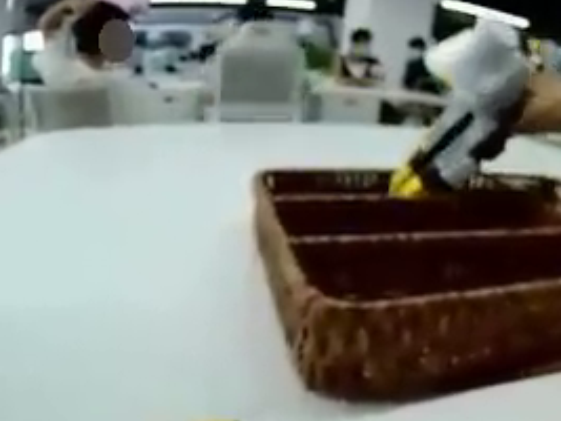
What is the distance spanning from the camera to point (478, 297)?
18.7 centimetres

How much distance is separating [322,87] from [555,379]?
2.77 meters

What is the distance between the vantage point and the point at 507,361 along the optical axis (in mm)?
201

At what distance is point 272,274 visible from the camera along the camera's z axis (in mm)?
279

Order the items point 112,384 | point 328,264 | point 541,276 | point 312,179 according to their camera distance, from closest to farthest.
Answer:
point 112,384
point 328,264
point 541,276
point 312,179

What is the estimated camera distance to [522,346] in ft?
0.66

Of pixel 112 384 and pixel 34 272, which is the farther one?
pixel 34 272

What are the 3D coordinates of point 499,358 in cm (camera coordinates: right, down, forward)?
(11.0, 7.7, 19.9)

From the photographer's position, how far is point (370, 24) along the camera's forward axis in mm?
3861

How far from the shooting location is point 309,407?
0.619ft

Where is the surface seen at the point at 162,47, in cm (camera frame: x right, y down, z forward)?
(-125.4, -161.2, 418.5)

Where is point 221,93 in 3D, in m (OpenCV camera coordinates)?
(-0.319, -0.590, 2.225)

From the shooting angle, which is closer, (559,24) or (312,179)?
(312,179)

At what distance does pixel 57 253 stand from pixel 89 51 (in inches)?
60.91

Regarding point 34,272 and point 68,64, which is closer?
point 34,272

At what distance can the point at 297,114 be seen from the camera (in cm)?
226.1

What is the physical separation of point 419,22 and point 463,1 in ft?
1.71

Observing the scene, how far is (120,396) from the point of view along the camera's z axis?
0.628ft

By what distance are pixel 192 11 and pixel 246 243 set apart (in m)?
4.74

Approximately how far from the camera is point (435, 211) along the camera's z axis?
1.187ft

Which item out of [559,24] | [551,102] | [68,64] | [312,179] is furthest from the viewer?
[559,24]

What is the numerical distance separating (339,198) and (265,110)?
1961 mm

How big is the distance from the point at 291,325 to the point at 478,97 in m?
0.25
